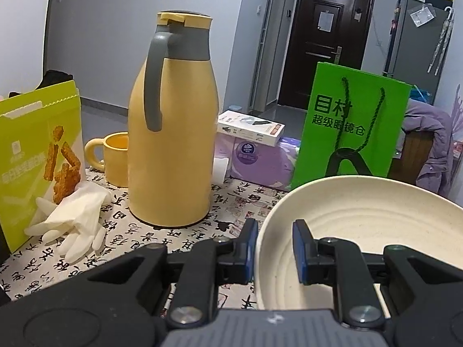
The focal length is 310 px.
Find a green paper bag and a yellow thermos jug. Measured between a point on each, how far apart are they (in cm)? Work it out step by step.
Green paper bag: pixel (324, 121), depth: about 53.3 cm
Yellow thermos jug: pixel (174, 103), depth: about 37.6 cm
Difference in the image plane: about 21.5 cm
Depth difference = 53.3 - 37.6 = 15.7 cm
Total distance = sqrt(difference in the image plane^2 + depth difference^2) = sqrt(21.5^2 + 15.7^2) = 26.6 cm
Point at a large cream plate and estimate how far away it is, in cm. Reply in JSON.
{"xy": [374, 213], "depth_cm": 20.2}
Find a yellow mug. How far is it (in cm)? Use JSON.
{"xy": [115, 143], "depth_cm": 53.6}
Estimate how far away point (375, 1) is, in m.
4.132
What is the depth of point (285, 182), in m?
0.614
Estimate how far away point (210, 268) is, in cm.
7.8
